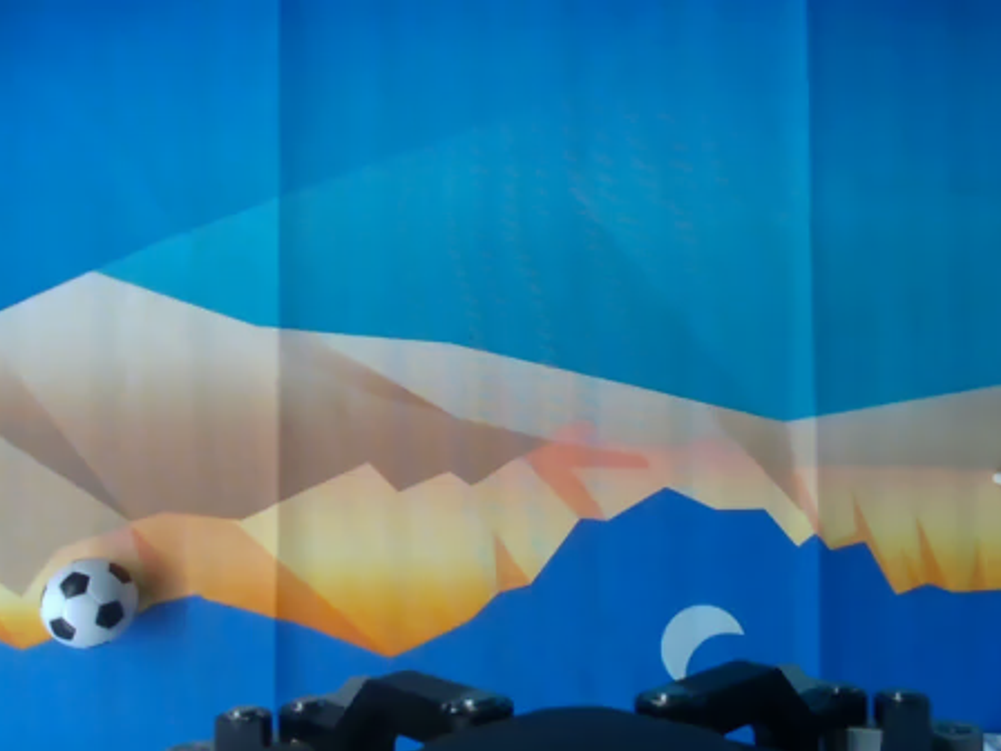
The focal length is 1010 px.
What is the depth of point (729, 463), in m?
0.432
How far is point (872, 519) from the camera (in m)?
0.432
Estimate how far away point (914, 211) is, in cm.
43.3
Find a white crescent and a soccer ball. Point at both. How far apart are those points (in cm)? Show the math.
White crescent: at (702, 622), depth: about 43.1 cm
Soccer ball: at (90, 591), depth: about 39.8 cm
Offset in the image plane: about 24.5 cm
Depth offset = 43.1 - 39.8 = 3.3 cm
Total distance = sqrt(offset in the image plane^2 + depth offset^2) = sqrt(24.5^2 + 3.3^2) = 24.7 cm
